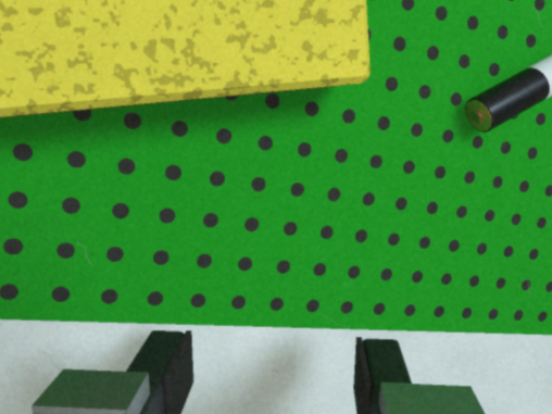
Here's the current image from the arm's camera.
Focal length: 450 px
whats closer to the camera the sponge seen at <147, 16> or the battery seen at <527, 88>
the sponge
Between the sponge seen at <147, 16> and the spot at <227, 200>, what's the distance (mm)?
64 mm
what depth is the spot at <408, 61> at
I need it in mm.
161 mm
